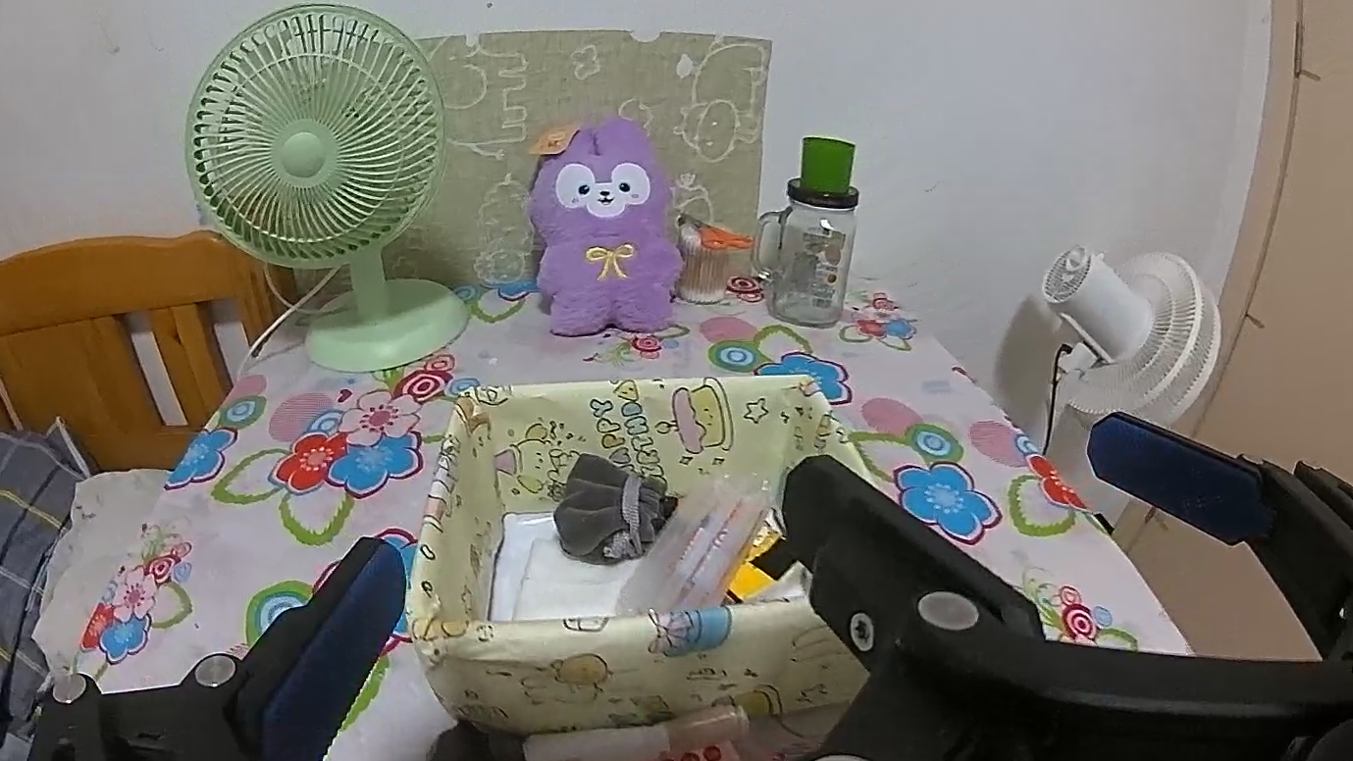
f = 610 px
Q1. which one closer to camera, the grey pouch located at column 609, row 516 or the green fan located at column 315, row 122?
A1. grey pouch

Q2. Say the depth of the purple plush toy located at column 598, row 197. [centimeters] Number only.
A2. 55.6

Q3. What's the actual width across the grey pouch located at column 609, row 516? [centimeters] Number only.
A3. 5.2

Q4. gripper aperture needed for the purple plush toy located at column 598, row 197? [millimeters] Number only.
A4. 120

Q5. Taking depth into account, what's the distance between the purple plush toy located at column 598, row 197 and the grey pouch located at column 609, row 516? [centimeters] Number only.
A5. 35.6

